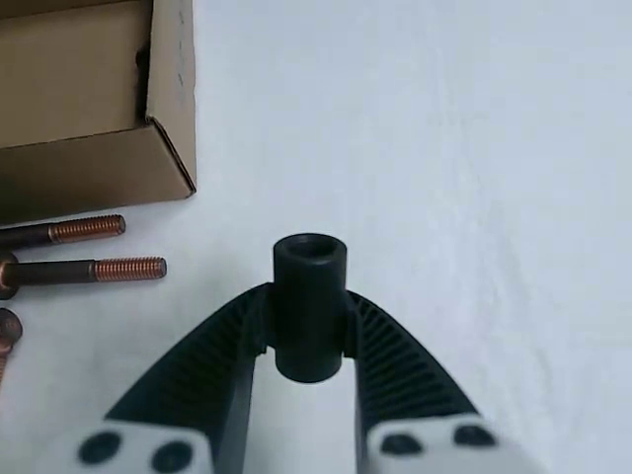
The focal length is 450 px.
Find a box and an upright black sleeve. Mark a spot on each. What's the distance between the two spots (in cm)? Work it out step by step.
Box: pixel (89, 98), depth ≈ 23.1 cm
Upright black sleeve: pixel (307, 261), depth ≈ 11.0 cm
Difference in the image plane ≈ 13.7 cm
Depth difference = 23.1 − 11.0 = 12.1 cm
Total distance = √(difference in the image plane² + depth difference²) = √(13.7² + 12.1²) = 18.3 cm
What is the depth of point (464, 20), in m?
0.241
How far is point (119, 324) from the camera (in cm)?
18.4
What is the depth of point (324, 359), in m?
0.121
